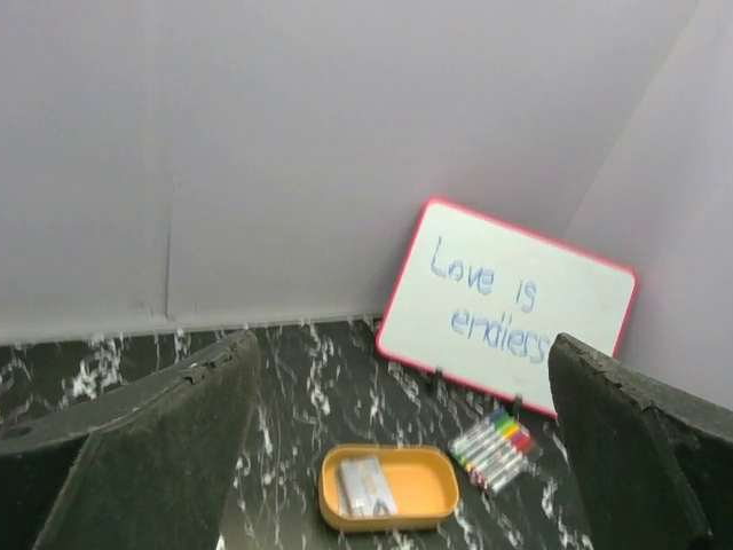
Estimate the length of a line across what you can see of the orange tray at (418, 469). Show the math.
True span ≈ 19.3 cm
Edge pixels: (320, 488), (457, 488)
Span in pixels = 457 - 320 = 137 px
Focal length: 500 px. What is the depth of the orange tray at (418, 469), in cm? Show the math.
Distance from the camera = focal length × true span / span in pixels = 500 × 19.3 / 137 = 70.4 cm
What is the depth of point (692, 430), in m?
0.075
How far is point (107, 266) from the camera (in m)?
0.717
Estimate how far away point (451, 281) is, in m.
0.895
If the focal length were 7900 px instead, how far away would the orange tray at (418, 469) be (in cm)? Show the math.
Distance from the camera = focal length × true span / span in pixels = 7900 × 19.3 / 137 = 1112.9 cm
